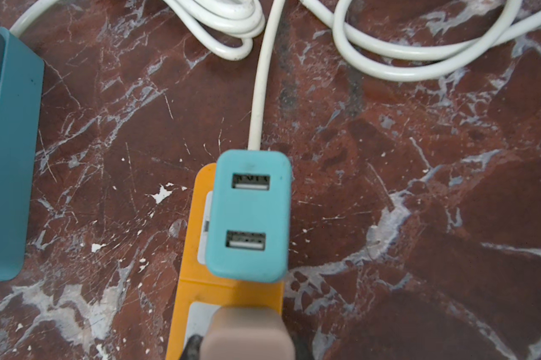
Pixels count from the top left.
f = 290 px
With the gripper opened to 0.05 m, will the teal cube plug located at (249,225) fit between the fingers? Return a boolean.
True
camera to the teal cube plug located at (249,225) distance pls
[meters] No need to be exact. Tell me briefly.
The camera is separated from the teal cube plug located at (249,225) by 0.09 m.
